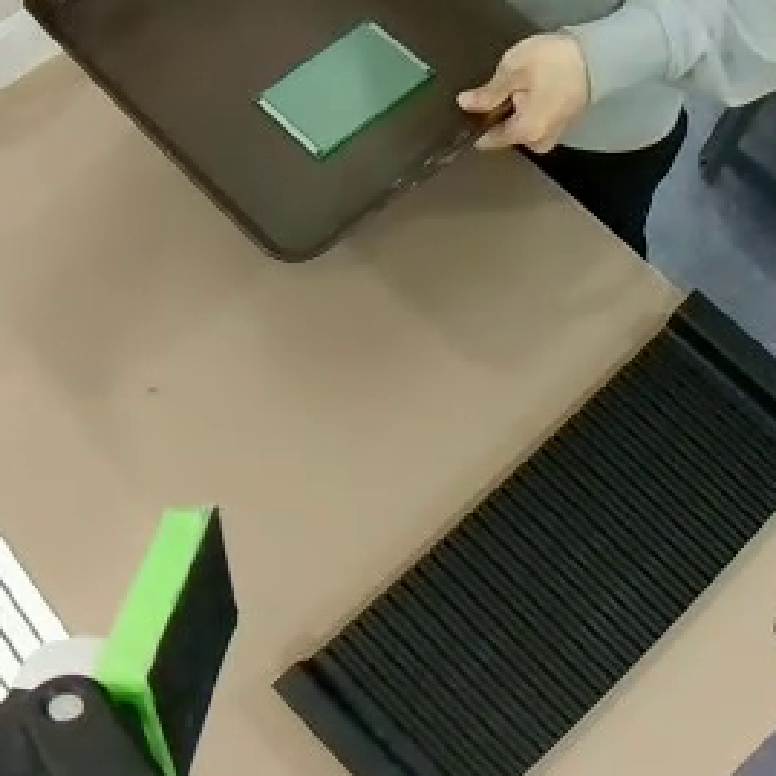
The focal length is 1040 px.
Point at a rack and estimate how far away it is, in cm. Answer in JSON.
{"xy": [563, 561], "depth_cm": 80.0}
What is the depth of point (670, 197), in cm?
205.6
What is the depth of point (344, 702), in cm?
74.1
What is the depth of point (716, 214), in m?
2.038
